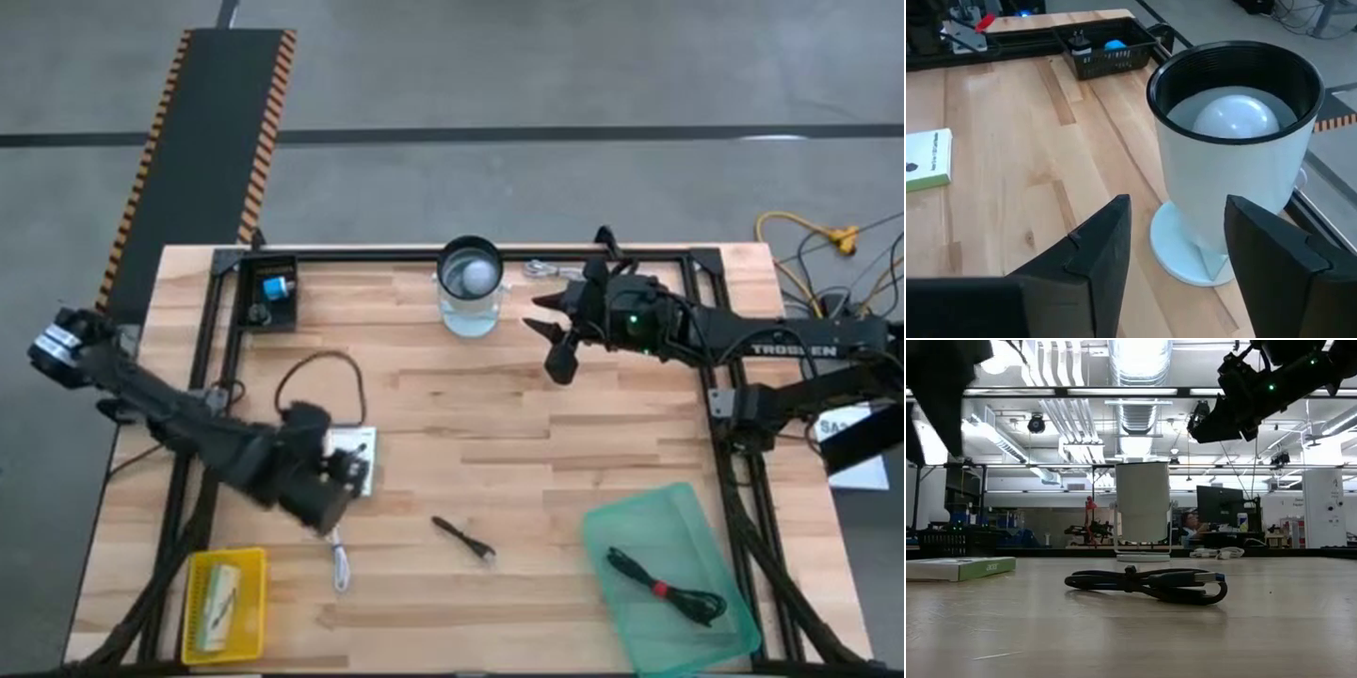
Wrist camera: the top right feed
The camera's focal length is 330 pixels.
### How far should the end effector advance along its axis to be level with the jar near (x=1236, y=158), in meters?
0.071 meters

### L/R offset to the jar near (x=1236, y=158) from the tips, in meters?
Right by 0.035 meters

